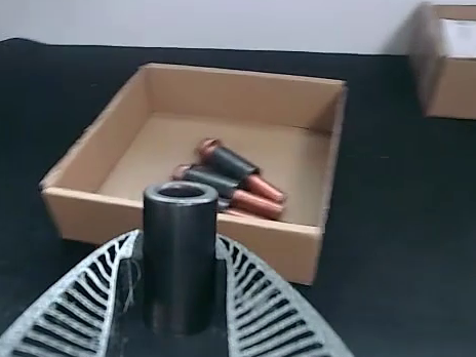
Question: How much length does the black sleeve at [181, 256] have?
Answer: 3.9 centimeters.

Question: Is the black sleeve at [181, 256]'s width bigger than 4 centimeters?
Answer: No.

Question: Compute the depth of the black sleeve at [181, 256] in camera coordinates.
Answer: 11.5 centimeters.

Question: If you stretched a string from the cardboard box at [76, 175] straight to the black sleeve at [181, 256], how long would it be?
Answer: 21.4 centimeters.

